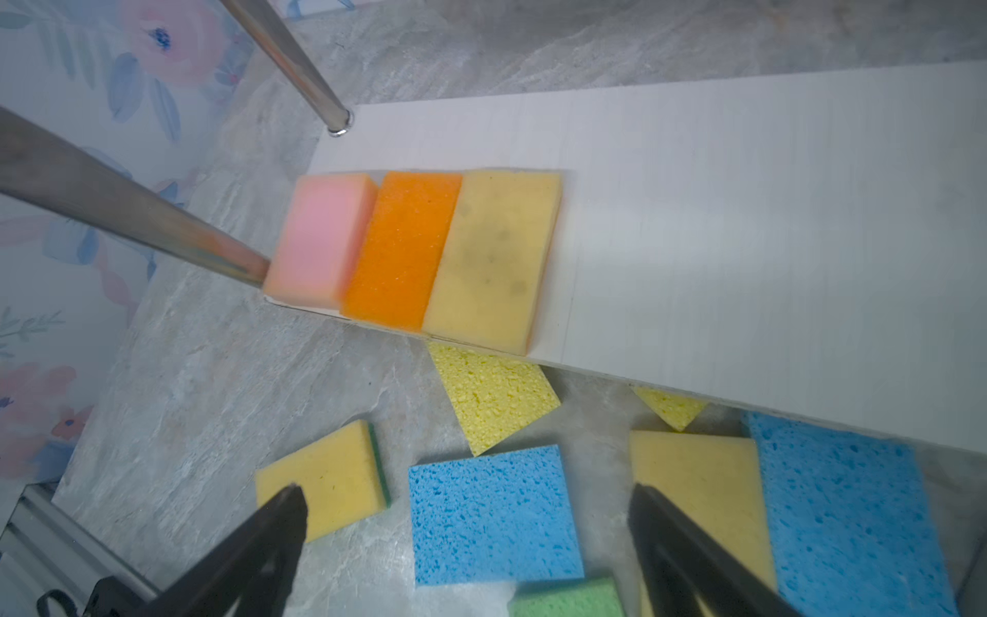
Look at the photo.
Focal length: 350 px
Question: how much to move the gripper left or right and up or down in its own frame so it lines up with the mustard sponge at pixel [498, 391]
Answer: In the end effector's frame, pointing the fingers straight at the mustard sponge at pixel [498, 391] calls for a shift of 1.9 cm to the right and 8.9 cm down.

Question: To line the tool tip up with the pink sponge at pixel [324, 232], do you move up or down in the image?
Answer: Nudge it up.

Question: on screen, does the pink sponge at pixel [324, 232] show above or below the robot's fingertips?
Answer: In the picture, the pink sponge at pixel [324, 232] is above the robot's fingertips.

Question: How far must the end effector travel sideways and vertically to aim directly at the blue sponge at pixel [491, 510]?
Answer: Move 1.3 cm to the right and 14.7 cm down.

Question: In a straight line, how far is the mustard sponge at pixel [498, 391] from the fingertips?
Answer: Looks like 18.0 cm.

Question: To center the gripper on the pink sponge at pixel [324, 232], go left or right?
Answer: I'm going with left.

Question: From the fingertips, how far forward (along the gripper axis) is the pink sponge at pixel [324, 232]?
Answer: 20.3 cm forward.

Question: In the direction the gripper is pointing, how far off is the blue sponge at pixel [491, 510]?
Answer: I'd say 10.1 cm.

